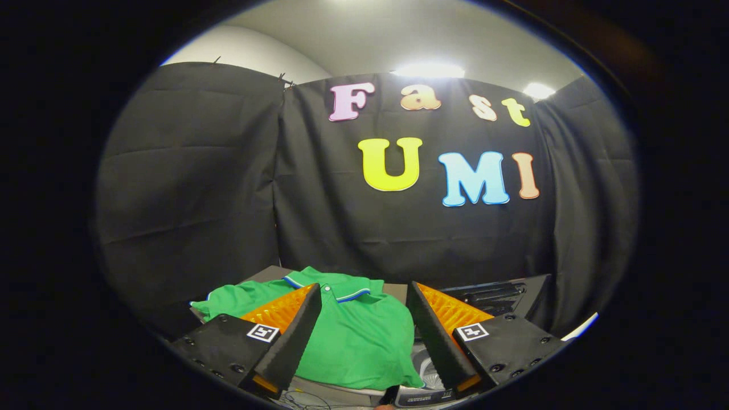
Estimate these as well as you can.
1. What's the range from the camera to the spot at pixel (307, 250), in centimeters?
94.4cm
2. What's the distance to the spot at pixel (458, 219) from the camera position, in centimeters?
84.3cm
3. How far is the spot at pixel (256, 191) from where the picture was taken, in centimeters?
78.1cm
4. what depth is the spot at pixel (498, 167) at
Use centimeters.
77.4cm
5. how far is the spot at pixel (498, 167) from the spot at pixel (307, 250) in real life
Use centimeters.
113.2cm
